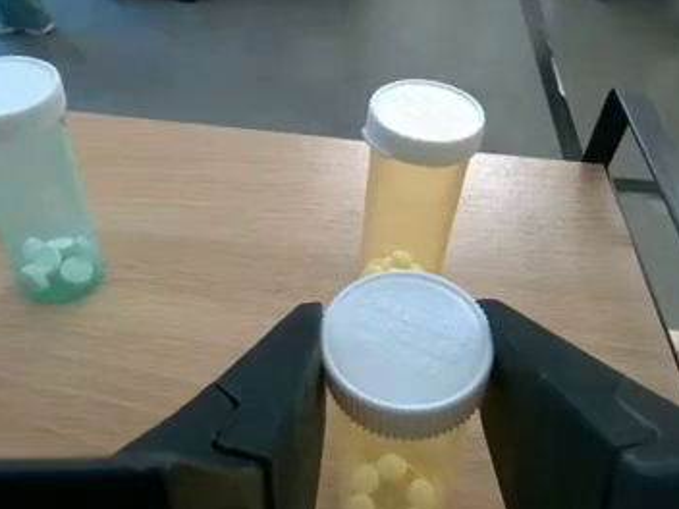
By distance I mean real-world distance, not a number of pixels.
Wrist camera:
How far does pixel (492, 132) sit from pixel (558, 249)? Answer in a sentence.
My estimate is 1.93 meters.
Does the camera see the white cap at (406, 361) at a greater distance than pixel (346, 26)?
No
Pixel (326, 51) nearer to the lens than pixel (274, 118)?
No
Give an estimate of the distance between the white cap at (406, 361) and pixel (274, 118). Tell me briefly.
1.98 meters
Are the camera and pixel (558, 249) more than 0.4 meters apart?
No
